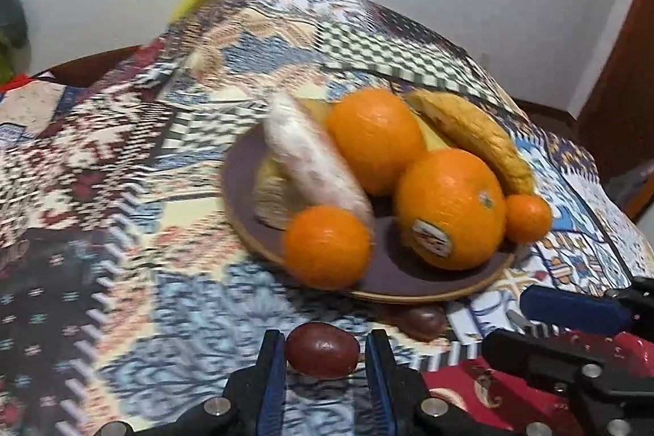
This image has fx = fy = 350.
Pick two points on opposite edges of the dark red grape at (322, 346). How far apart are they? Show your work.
True span ~ 2.0 cm
Endpoints: (316, 378), (327, 324)
Span in the image = sqrt((327 - 316)**2 + (378 - 324)**2) = 55 px
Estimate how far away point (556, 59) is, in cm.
146.4
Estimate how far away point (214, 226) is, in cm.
18.0
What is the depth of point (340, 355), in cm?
11.5
